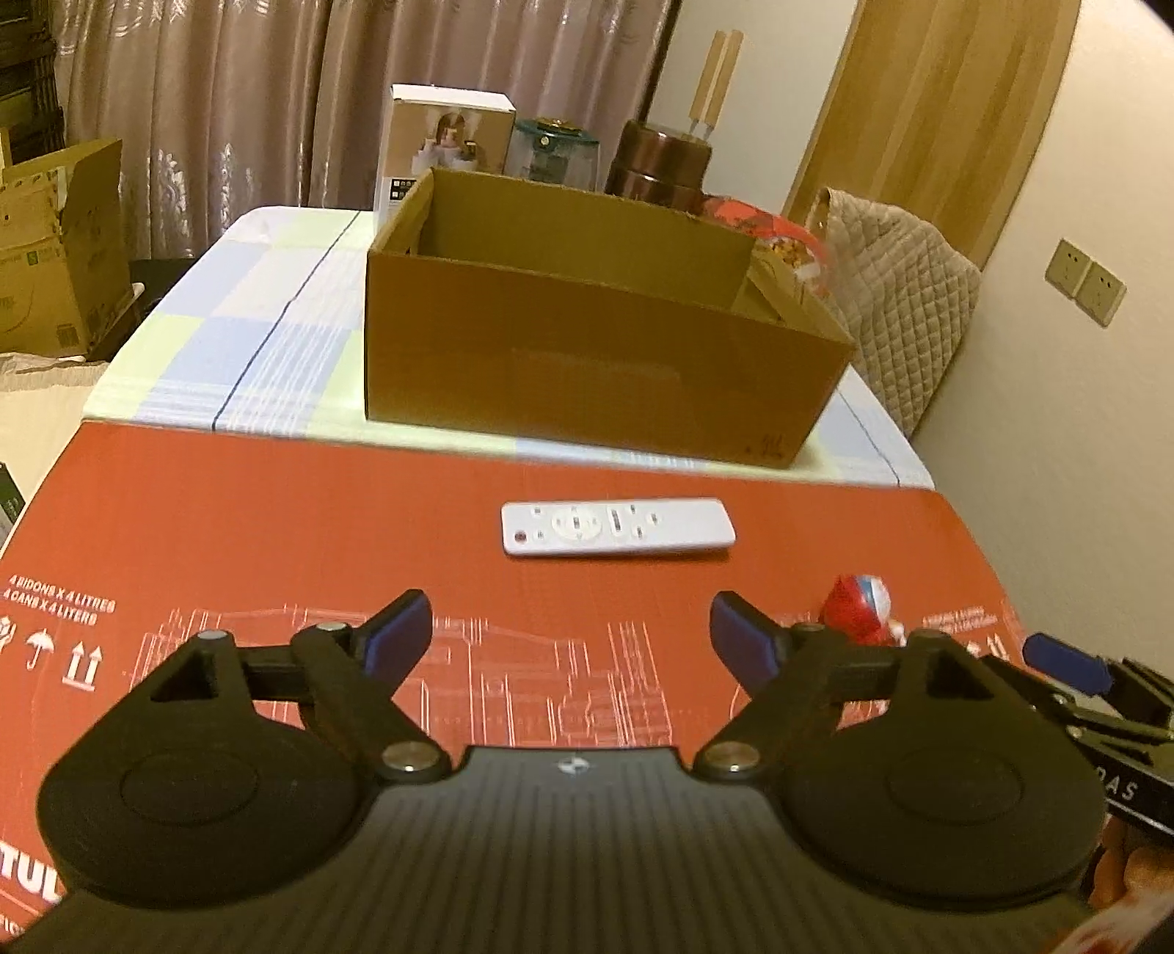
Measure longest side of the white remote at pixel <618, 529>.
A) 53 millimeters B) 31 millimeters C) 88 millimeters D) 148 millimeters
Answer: D)
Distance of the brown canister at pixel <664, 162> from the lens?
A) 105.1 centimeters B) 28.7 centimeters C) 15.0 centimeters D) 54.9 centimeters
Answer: D)
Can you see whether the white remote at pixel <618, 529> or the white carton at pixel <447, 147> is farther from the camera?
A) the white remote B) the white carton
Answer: B)
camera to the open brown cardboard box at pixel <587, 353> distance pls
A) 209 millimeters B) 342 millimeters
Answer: B)
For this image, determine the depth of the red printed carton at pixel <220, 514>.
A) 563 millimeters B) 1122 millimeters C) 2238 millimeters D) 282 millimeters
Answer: D)
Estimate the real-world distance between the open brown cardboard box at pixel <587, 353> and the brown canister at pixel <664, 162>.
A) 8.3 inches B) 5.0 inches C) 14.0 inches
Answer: C)
